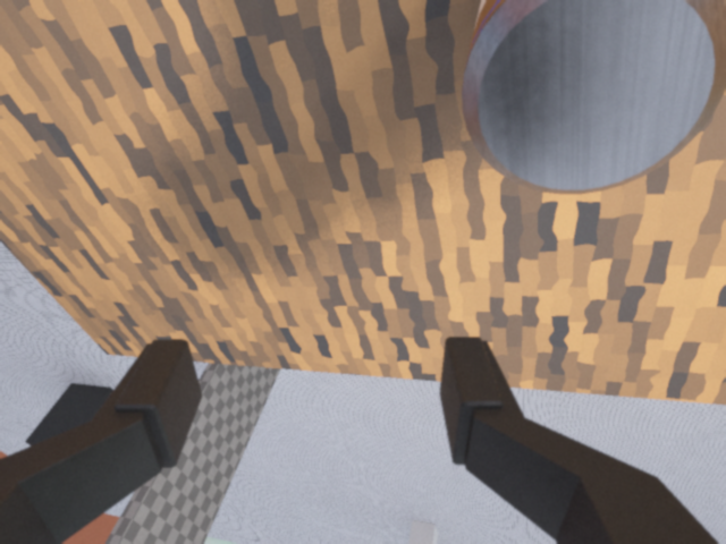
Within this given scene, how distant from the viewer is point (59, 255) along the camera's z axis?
431mm

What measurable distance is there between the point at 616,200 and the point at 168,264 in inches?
13.37

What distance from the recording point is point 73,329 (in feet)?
7.30

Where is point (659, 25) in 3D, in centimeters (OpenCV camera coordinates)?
(5.5, -4.6, 8.7)

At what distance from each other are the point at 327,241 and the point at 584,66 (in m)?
0.25

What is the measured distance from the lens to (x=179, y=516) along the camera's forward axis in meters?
1.24

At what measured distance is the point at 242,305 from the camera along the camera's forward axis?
415 mm

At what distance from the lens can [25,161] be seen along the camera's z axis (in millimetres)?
354

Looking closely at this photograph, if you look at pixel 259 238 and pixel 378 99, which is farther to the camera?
pixel 259 238

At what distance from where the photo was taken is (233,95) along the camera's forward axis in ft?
0.89

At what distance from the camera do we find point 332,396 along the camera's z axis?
205.8 centimetres

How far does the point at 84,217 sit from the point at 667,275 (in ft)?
1.41

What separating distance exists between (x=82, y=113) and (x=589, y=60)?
1.055 ft

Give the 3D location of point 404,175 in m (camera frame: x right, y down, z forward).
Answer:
(0.025, -0.058, 0.281)

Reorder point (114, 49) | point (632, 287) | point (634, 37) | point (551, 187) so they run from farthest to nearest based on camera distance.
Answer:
1. point (632, 287)
2. point (114, 49)
3. point (551, 187)
4. point (634, 37)

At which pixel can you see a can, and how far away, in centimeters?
[591, 87], 9.8 centimeters

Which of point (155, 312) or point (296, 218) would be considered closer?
point (296, 218)

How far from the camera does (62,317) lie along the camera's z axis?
2.17m
